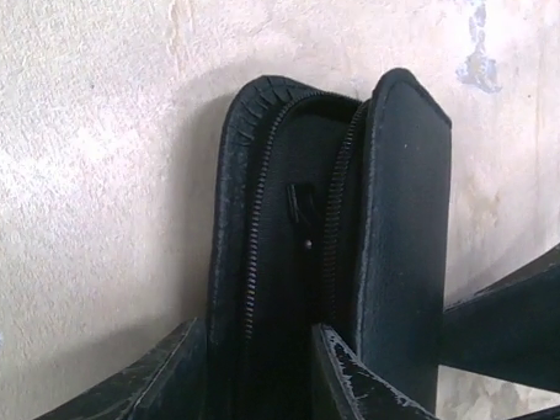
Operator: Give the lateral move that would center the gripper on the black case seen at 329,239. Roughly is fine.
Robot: right by 22mm
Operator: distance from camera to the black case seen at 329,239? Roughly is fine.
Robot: about 173mm
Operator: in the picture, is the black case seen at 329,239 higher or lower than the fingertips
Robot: higher
